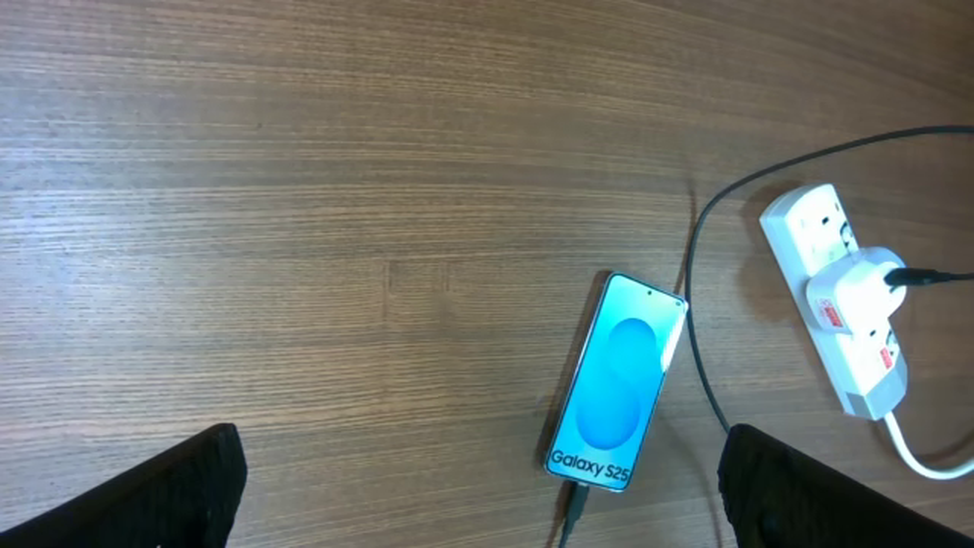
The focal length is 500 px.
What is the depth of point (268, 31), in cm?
27.8
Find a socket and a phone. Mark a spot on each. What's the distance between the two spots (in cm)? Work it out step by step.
Socket: pixel (807, 226), depth ≈ 37.4 cm
Phone: pixel (641, 312), depth ≈ 35.1 cm
Gap across the image ≈ 14.9 cm
Depth gap = 37.4 - 35.1 = 2.3 cm
Total distance = √(gap across the image² + depth gap²) = √(14.9² + 2.3²) = 15.1 cm
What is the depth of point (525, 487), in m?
0.339
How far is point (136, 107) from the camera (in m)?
0.260
